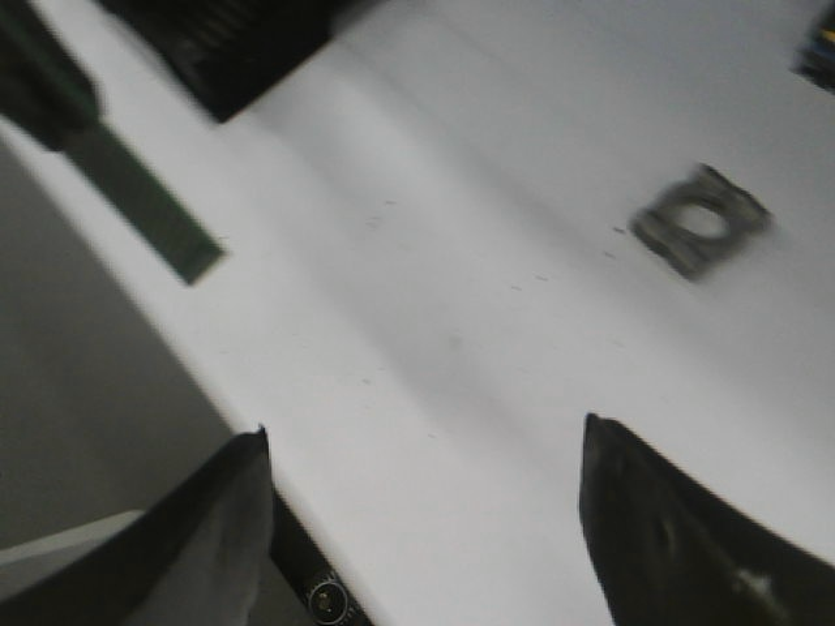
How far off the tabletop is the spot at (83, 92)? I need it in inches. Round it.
roughly 8 in
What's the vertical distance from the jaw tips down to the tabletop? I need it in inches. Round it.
roughly 7 in
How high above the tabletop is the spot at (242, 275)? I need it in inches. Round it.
roughly 0 in
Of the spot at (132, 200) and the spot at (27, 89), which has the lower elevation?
the spot at (132, 200)
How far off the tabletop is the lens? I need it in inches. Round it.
roughly 12 in
